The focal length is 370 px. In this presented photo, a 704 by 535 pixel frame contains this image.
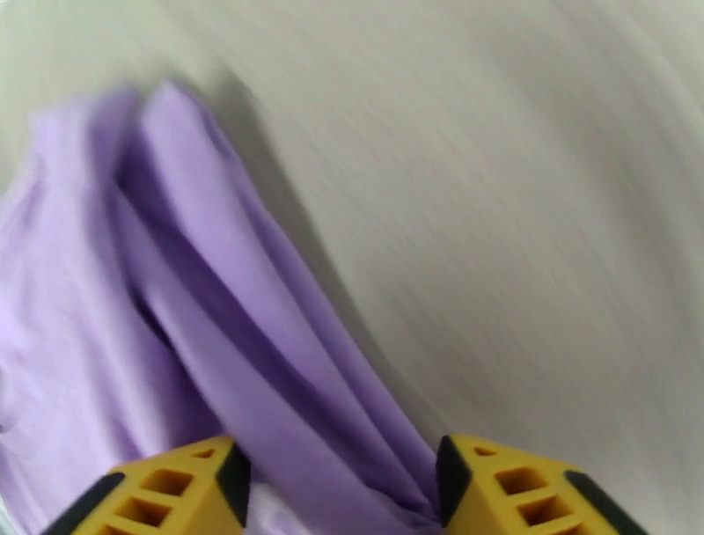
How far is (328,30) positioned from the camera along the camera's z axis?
10.2 cm

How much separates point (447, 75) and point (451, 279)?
62 millimetres

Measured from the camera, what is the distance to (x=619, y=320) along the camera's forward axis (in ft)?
0.308

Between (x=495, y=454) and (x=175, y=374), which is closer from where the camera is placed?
(x=495, y=454)

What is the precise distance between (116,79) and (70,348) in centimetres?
10.9

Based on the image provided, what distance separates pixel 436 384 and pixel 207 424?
70 mm

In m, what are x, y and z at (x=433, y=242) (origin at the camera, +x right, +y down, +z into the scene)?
(0.023, -0.008, 0.101)

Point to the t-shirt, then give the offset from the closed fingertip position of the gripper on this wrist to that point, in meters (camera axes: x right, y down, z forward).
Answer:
[176,307], offset (-0.049, -0.039, 0.002)

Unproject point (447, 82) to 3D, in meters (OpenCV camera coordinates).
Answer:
(0.030, -0.057, 0.098)

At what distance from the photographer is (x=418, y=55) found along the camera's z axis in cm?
9.9

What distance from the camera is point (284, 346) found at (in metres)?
0.093

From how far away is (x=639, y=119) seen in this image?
0.089m

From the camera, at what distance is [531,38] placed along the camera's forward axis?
0.307 feet

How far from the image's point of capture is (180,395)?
0.095 metres

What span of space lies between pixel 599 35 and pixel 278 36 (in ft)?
0.395

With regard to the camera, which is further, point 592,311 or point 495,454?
point 592,311

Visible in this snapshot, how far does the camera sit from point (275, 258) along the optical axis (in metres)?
0.102
